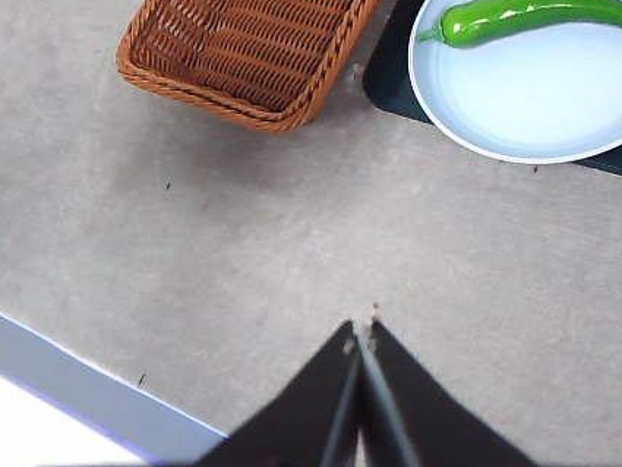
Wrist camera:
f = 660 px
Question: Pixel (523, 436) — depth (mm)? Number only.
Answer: 406

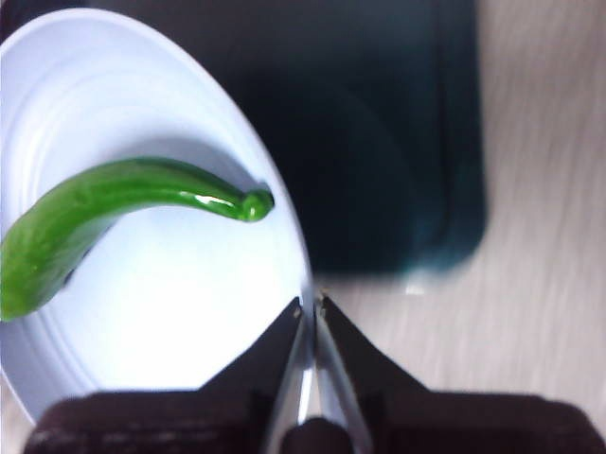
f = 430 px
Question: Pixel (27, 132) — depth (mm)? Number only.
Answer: 179

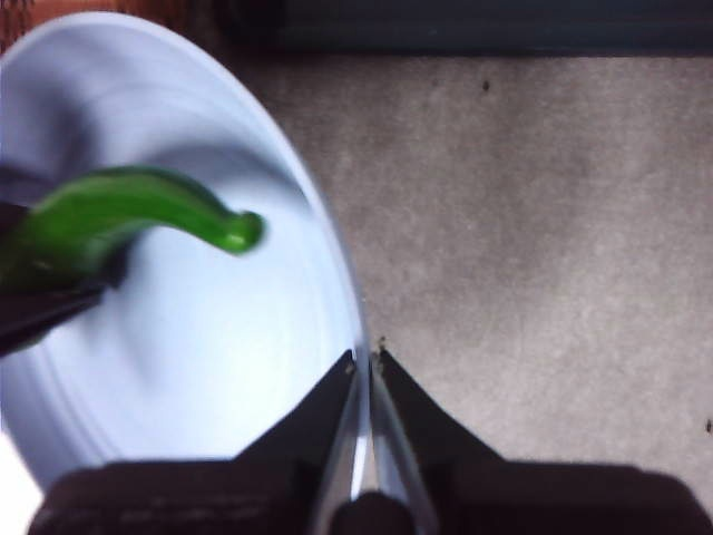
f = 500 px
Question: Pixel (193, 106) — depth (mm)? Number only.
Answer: 153

